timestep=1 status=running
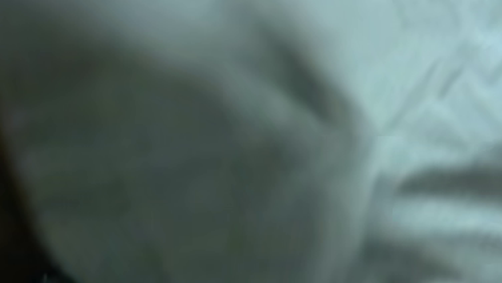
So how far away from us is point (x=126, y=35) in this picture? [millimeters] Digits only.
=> 107
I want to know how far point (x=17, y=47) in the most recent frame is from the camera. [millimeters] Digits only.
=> 97
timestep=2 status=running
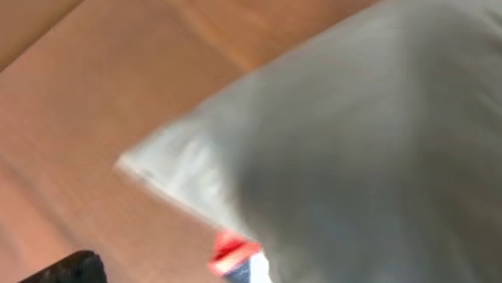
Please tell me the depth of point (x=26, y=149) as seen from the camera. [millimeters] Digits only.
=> 384
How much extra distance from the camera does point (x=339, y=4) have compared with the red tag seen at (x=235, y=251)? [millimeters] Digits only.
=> 56
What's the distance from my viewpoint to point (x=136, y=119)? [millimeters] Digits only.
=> 377
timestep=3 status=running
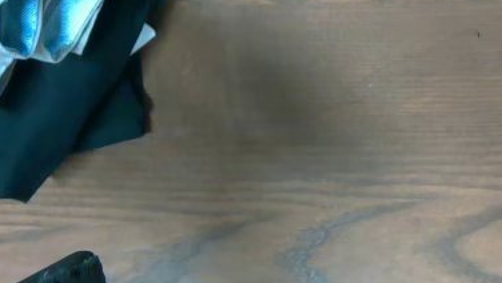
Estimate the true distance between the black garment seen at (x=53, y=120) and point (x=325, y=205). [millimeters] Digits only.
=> 188
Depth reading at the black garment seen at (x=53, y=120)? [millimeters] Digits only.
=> 275
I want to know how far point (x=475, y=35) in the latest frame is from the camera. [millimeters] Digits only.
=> 362
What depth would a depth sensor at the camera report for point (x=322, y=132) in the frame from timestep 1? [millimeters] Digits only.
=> 132
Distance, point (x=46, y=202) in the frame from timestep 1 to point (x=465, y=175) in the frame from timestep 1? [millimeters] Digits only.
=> 145
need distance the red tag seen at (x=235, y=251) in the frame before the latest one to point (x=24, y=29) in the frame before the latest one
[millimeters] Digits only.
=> 279
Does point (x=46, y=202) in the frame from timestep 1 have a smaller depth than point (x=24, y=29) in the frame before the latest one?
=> yes
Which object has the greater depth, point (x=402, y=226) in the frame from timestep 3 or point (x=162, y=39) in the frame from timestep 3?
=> point (x=162, y=39) in the frame from timestep 3
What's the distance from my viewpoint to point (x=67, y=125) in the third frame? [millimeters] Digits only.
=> 285
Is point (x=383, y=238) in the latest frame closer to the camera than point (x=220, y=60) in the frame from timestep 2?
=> yes
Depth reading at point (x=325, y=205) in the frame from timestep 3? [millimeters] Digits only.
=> 323
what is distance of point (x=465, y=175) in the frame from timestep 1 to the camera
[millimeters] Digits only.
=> 165
